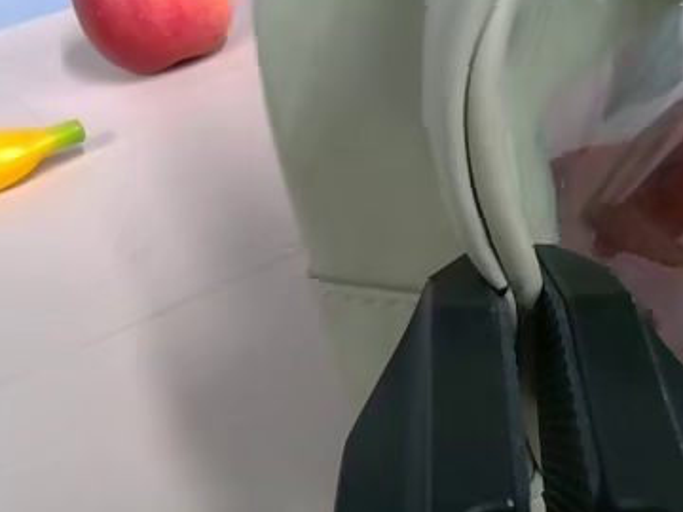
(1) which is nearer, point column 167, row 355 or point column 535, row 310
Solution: point column 535, row 310
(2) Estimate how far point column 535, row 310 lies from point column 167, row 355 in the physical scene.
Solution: about 186 millimetres
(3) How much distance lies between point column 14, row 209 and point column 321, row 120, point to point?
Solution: about 270 millimetres
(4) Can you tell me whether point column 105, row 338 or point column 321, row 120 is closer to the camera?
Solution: point column 321, row 120
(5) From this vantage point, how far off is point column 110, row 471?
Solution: about 219 millimetres
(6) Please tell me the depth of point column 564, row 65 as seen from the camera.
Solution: about 91 millimetres
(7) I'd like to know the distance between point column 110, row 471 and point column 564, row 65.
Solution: about 178 millimetres
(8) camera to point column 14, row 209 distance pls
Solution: about 352 millimetres
